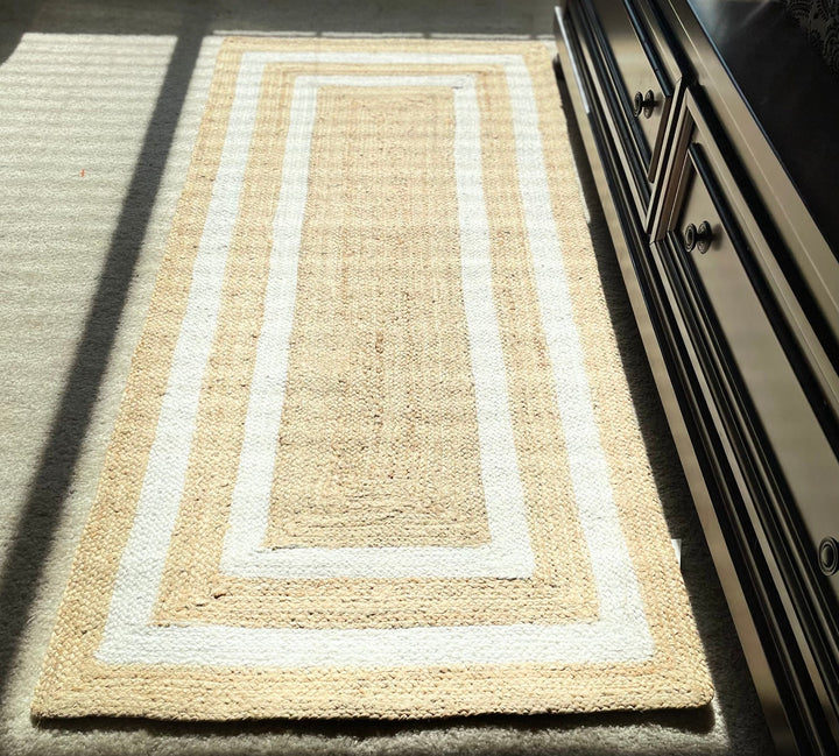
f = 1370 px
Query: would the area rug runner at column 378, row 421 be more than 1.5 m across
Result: No.
